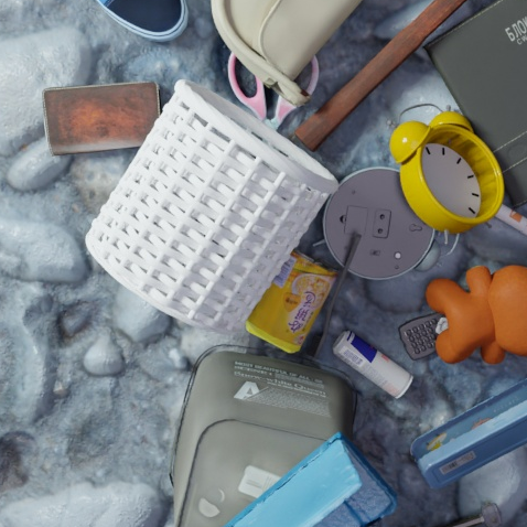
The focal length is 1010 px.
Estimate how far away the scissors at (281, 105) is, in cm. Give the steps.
Opposite edges: (226, 77), (318, 77)
Real span across the line of sight ≈ 10.0 cm
Apparent span = 318 - 226 = 92 px
Distance = focal length × real span / apparent span = 1010 × 10.0 / 92 = 109.8 cm
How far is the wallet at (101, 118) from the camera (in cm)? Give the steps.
Opposite edges: (44, 121), (160, 112)
Real span across the line of sight ≈ 12.4 cm
Apparent span = √((160 - 44)² + (121 - 112)²) = 116 px
Distance = focal length × real span / apparent span = 1010 × 12.4 / 116 = 108.0 cm
